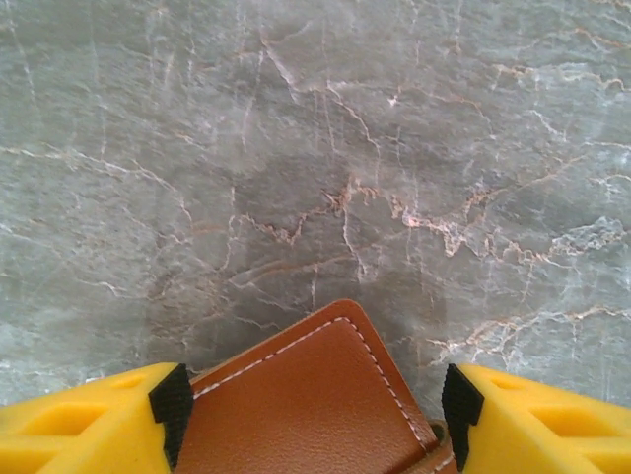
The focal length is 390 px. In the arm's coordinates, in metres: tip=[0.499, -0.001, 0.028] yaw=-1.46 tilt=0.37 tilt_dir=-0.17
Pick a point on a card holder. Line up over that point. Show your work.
Card holder: at (316, 400)
Where the gripper would land: (315, 381)
Gap right in the image ≈ 0.000 m
Gap up in the image ≈ -0.005 m
Image right, in the arm's axes = (cos(yaw), sin(yaw)) = (cos(-1.46), sin(-1.46)) = (0.111, -0.994)
Image up, in the arm's axes = (-sin(yaw), cos(yaw)) = (0.994, 0.111)
Move = gap right · image right + gap up · image up = 0.000 · (0.111, -0.994) + (-0.005) · (0.994, 0.111) = (-0.005, -0.001) m
Goal = tip + move = (0.499, -0.001) + (-0.005, -0.001) = (0.494, -0.002) m
Distance to move = √((-0.005)² + (-0.001)²) = 0.005 m
Lined up before the move (within 0.02 m)? 0.005 < 0.02, so yes
